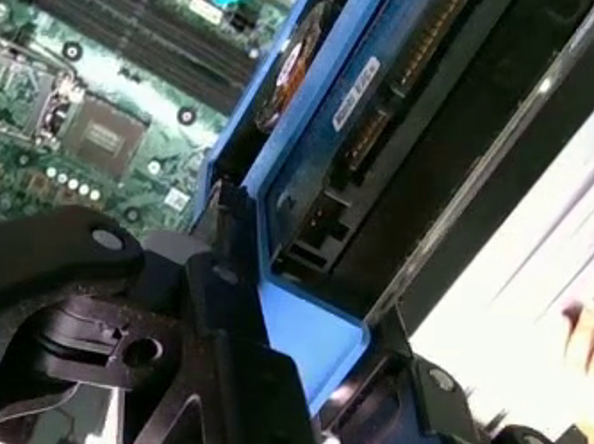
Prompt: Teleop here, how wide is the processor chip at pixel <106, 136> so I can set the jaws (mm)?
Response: Approximately 40 millimetres

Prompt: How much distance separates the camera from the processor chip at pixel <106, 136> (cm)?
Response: Approximately 43.2 centimetres

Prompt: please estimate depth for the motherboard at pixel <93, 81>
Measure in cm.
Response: Approximately 41.6 centimetres

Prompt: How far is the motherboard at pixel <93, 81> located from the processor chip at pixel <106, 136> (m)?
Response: Approximately 0.033 metres

